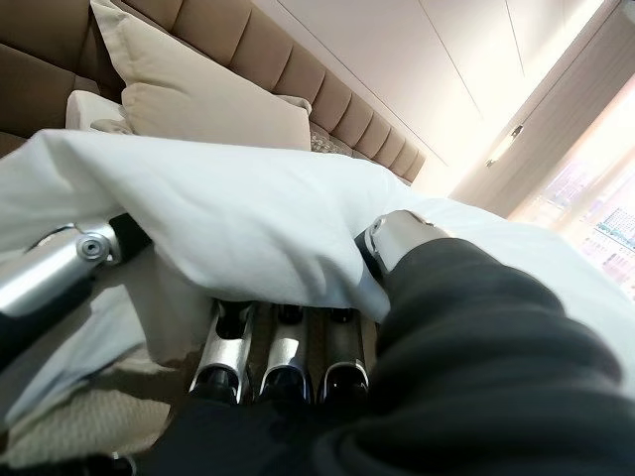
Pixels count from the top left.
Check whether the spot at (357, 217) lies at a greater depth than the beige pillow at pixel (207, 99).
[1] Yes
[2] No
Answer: 2
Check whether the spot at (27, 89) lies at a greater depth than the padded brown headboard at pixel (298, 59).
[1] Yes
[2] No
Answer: 2
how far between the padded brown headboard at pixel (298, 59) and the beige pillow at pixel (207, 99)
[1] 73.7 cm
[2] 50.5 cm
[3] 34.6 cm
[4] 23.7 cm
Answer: 2
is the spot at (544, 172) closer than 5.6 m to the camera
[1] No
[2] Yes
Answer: 2
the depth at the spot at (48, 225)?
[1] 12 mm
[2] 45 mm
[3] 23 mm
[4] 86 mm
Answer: 4
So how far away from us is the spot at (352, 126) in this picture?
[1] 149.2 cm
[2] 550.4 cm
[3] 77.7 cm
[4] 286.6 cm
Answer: 1
